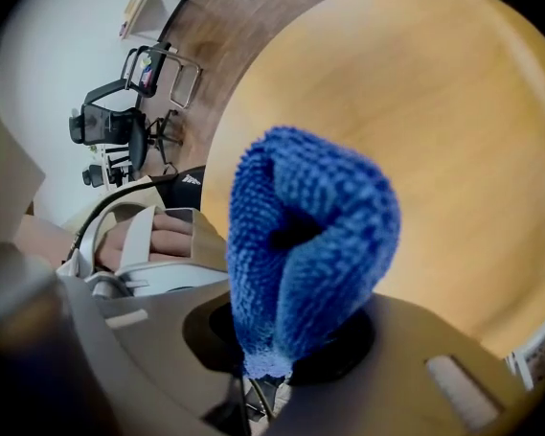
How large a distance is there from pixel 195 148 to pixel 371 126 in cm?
144.9

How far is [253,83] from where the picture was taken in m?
0.122

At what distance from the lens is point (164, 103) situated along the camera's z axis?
120.4 centimetres

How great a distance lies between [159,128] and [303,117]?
74.60 inches

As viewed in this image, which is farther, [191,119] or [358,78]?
[191,119]

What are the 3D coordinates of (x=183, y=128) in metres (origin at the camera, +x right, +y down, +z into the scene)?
(-0.918, -0.871, 1.183)

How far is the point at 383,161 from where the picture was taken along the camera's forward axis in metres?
0.095

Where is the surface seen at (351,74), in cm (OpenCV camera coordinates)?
(6.6, -12.2, 7.8)

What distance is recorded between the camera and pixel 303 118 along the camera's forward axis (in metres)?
0.115

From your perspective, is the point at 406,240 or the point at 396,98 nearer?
the point at 396,98

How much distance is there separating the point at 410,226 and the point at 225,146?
22.3 cm

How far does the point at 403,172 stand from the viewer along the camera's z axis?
9.0cm

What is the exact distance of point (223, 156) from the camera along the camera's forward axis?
0.176 m

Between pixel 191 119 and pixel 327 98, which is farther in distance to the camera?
pixel 191 119

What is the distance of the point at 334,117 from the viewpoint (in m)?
0.101

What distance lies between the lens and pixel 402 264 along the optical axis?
0.114m

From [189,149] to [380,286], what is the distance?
1.615m
